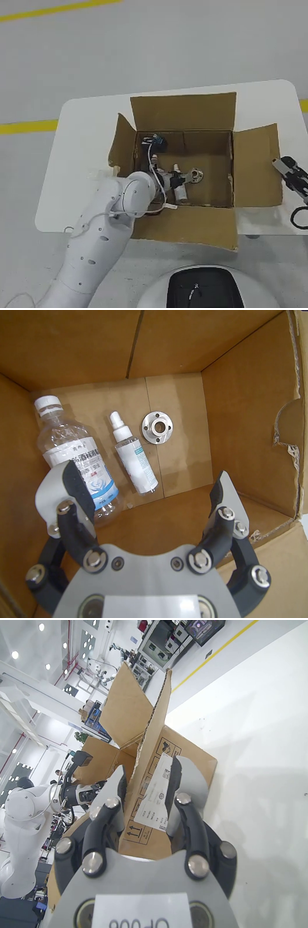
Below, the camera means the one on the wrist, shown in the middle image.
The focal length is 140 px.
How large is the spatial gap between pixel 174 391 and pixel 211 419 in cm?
9.0

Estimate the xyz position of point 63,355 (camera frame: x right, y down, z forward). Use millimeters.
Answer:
(-95, -115, 137)

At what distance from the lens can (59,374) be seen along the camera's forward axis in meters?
0.17

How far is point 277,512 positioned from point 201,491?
0.12 m

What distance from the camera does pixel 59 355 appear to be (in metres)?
0.14

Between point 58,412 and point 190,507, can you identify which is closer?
point 58,412

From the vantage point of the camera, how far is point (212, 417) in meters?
0.27

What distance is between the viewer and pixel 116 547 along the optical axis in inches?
2.42

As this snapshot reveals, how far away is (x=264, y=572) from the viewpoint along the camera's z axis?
0.204ft

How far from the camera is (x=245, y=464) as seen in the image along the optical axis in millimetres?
221

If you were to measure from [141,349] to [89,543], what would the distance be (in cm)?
19.9

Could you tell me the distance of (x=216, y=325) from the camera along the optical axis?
0.488ft

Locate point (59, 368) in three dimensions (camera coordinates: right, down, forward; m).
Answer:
(-0.114, -0.115, 0.157)

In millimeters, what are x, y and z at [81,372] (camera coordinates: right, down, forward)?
(-99, -124, 180)

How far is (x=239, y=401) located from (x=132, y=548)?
0.26 meters

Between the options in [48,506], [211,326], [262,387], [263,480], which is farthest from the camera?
[263,480]

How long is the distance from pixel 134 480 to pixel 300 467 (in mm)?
210

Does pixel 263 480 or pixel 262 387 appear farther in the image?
pixel 263 480

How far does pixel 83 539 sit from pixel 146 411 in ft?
0.74

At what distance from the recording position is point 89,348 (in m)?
0.14

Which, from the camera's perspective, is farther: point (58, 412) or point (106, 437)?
point (106, 437)

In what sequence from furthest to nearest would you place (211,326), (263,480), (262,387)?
(263,480) > (262,387) > (211,326)

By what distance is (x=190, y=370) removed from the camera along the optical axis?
25.2 centimetres
